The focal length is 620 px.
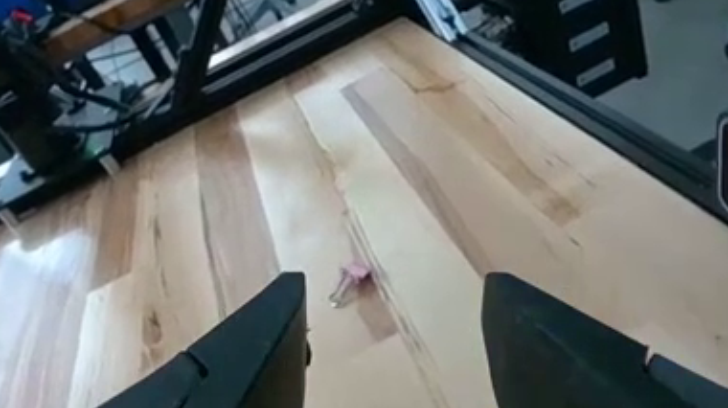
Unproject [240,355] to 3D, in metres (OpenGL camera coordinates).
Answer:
(-0.014, -0.018, -0.072)

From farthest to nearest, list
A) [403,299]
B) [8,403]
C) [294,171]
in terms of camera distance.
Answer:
[294,171]
[8,403]
[403,299]

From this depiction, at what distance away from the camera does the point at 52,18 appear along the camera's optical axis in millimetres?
521

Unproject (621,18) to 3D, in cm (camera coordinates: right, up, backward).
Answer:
(26.9, 19.4, -64.9)

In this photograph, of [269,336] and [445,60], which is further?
[445,60]

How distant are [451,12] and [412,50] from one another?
0.146ft

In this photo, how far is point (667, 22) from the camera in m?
2.045

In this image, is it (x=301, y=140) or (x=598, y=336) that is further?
(x=301, y=140)

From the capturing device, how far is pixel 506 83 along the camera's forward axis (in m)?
0.423

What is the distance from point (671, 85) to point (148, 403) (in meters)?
1.963

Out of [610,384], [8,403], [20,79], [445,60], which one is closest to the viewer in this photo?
[610,384]

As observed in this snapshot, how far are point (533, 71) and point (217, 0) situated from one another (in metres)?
0.297

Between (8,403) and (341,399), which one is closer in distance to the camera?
(341,399)

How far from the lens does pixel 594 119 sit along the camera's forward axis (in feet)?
1.164

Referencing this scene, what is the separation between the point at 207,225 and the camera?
0.434 meters

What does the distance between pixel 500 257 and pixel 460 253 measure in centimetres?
2.2

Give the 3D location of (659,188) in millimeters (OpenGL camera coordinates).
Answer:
(138, 7, -291)

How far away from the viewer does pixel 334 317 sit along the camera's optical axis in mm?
309

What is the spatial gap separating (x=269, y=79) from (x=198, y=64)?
6.8 centimetres

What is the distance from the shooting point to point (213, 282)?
375 millimetres

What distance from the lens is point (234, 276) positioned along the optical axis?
0.370 metres

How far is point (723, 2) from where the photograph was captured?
201.0cm

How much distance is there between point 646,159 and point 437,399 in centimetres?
16.0
